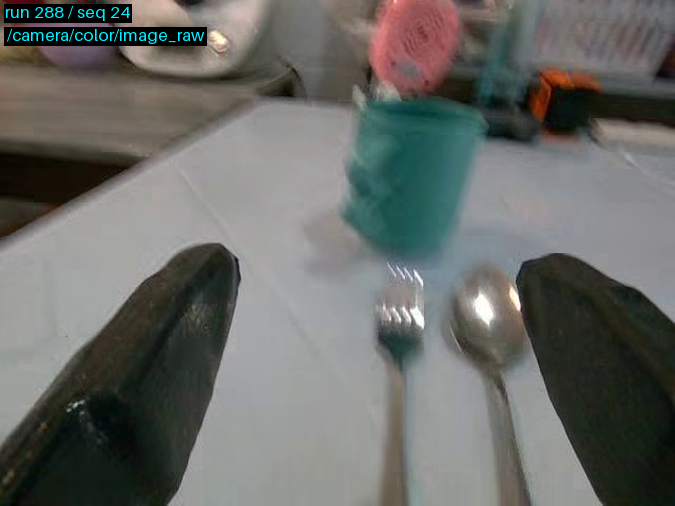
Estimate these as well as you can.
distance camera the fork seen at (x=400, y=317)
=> ~21.8 cm
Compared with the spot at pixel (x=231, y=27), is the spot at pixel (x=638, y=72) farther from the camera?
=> No
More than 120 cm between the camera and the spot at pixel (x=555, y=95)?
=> No
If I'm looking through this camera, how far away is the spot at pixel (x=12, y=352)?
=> ~18.8 cm
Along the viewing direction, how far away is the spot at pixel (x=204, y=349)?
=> ~7.9 cm
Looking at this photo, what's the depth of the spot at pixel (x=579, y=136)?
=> ~62.0 cm
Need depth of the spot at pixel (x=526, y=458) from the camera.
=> ~16.1 cm
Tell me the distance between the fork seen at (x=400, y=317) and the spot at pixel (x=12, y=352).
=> ~17.9 cm
